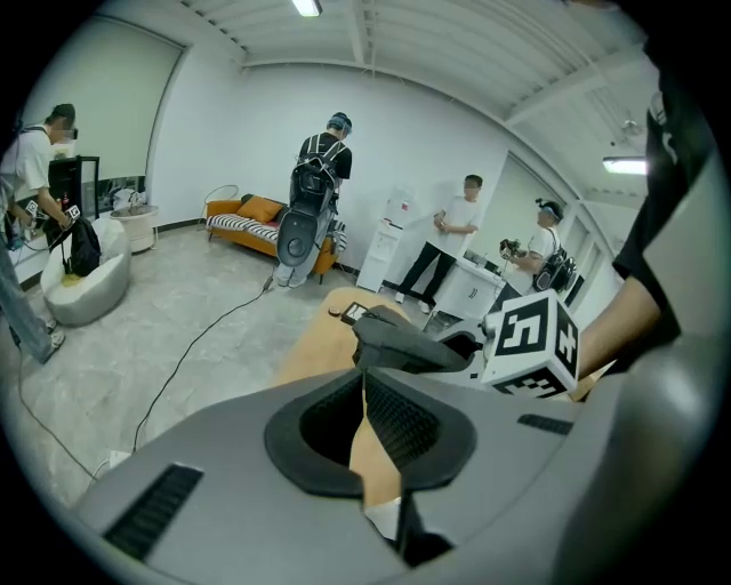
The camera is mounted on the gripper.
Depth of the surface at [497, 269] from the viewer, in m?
Around 2.217 meters.
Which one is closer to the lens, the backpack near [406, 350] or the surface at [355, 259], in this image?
The backpack near [406, 350].
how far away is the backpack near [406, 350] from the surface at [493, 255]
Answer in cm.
Around 270.3 centimeters.
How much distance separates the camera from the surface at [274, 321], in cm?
Around 114.0 centimeters.
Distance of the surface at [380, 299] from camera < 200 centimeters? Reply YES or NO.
YES.
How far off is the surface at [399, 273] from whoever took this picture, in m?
Around 2.317 meters.
